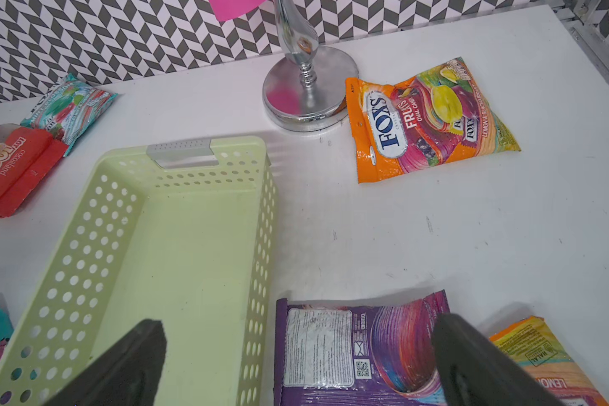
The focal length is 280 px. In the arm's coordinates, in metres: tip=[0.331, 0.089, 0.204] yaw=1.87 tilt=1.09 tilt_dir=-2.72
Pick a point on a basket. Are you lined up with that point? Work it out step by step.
Basket: at (163, 252)
Spot straight below the gripper: (333, 358)
Offset right in the picture ~ -0.194 m
Offset up in the picture ~ 0.101 m
Picture right, in the arm's axes = (cos(yaw), sin(yaw)) = (cos(1.87), sin(1.87)) = (-0.295, 0.956)
Picture up, in the arm's axes = (-sin(yaw), cos(yaw)) = (-0.956, -0.295)
Move = offset right * picture right + offset up * picture up = -0.194 * (-0.295, 0.956) + 0.101 * (-0.956, -0.295) = (-0.039, -0.215) m
Target = tip + move = (0.331, 0.089) + (-0.039, -0.215) = (0.292, -0.126) m
Length of the move = sqrt((-0.039)**2 + (-0.215)**2) = 0.219 m
Lined up (within 0.02 m)? 0.219 >= 0.02, so no
